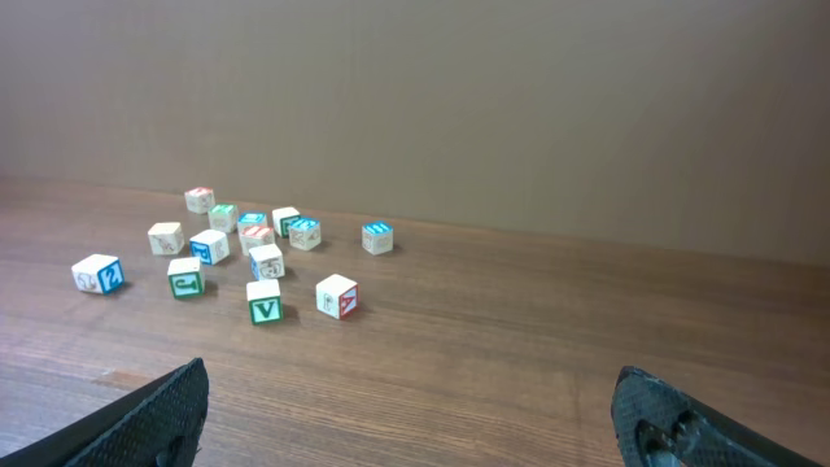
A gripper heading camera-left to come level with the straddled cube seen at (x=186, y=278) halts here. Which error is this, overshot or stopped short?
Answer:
Stopped short
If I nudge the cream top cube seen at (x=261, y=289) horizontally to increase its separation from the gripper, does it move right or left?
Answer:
Left
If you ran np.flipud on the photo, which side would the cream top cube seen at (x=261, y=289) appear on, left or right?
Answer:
Left
